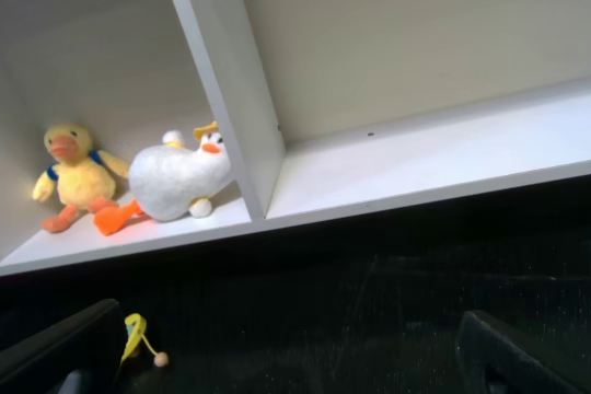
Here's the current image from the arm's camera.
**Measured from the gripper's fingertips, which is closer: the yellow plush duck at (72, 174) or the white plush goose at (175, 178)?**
The white plush goose.

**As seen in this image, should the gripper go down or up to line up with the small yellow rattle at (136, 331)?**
Down.

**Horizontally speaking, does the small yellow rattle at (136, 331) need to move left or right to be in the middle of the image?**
Right.

